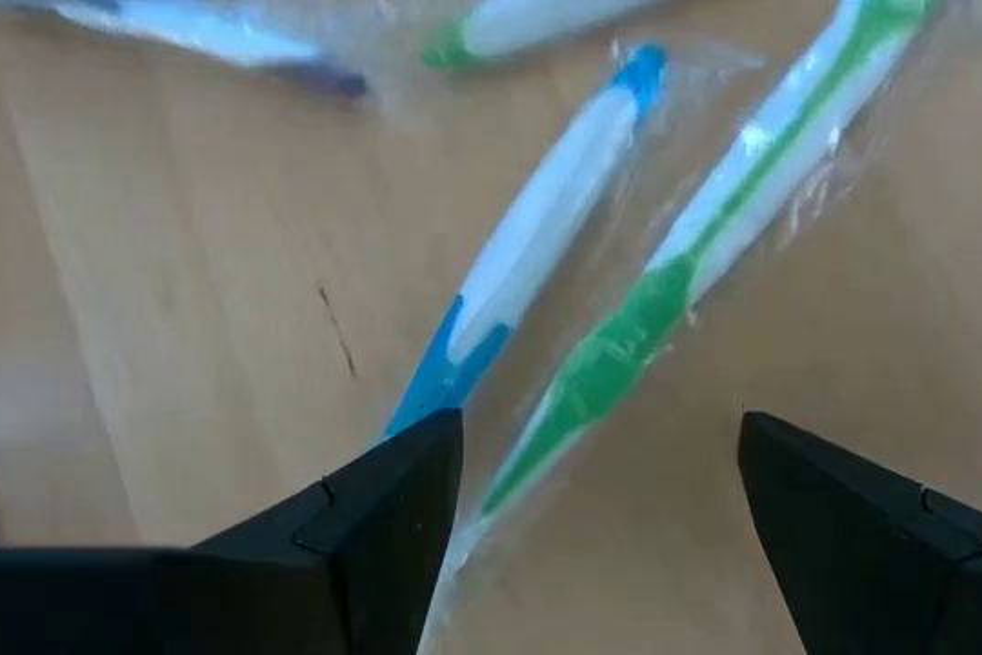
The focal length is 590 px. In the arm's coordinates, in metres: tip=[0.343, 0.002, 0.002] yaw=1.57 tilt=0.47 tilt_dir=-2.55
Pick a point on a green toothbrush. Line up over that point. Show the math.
Green toothbrush: at (646, 317)
Going straight down, the gripper lands at: (605, 431)
Offset right in the picture ≈ 0.010 m
Offset up in the picture ≈ 0.022 m
Picture right, in the arm's axes = (cos(yaw), sin(yaw)) = (cos(1.57), sin(1.57)) = (0.001, 1.000)
Picture up, in the arm's axes = (-sin(yaw), cos(yaw)) = (-1.000, 0.001)
Move = offset right · picture right + offset up · picture up = 0.010 · (0.001, 1.000) + 0.022 · (-1.000, 0.001) = (-0.022, 0.010) m
Goal = tip + move = (0.343, 0.002) + (-0.022, 0.010) = (0.321, 0.012) m
Length of the move = √((-0.022)² + 0.010²) = 0.024 m
Lined up to begin with (within 0.02 m)? 0.024 ≥ 0.02, so no
